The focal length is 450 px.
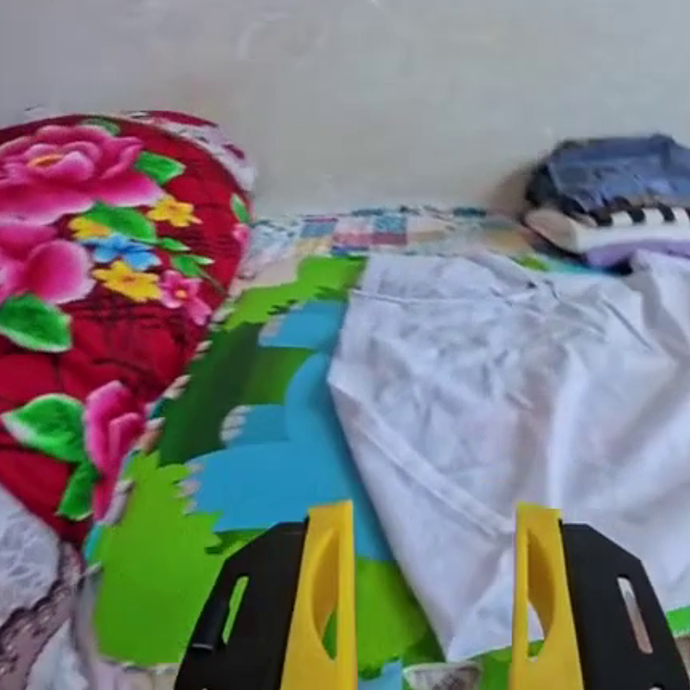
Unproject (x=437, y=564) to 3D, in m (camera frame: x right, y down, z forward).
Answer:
(0.054, 0.131, 0.247)

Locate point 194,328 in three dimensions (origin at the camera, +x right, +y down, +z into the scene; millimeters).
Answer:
(-154, -23, 473)

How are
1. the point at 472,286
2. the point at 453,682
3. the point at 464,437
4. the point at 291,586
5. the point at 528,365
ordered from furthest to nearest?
1. the point at 472,286
2. the point at 528,365
3. the point at 464,437
4. the point at 453,682
5. the point at 291,586

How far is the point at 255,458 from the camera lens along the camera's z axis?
344 mm

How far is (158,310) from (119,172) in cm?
29.2

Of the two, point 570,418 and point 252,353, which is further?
point 252,353

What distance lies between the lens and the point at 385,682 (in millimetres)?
194

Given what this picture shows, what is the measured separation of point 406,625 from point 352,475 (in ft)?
0.402

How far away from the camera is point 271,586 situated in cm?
8.5

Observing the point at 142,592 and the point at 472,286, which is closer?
the point at 142,592

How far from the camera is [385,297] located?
57.4cm

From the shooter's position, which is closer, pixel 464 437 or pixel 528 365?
pixel 464 437

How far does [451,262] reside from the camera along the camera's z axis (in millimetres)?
621

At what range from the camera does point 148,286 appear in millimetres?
451

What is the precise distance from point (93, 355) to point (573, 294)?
52.9cm

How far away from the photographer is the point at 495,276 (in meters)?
0.597

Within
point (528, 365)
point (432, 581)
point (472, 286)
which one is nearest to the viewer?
point (432, 581)

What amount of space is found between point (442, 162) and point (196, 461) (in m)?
0.806

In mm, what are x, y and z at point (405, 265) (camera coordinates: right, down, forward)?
(78, -109, 623)

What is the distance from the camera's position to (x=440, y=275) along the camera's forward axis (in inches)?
23.48

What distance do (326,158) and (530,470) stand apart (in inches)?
31.86

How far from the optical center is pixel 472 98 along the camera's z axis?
2.797ft

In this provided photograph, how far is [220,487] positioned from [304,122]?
79.6 centimetres
